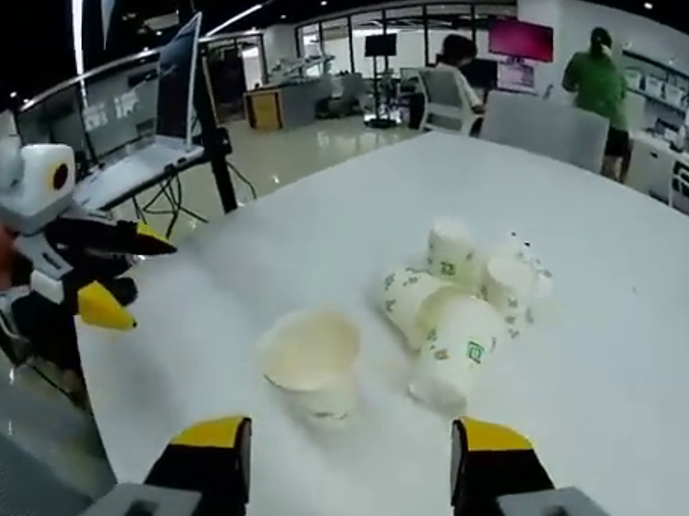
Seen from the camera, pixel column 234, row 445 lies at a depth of 83 mm.
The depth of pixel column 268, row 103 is 4208 mm.
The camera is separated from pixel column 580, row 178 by 682 mm.
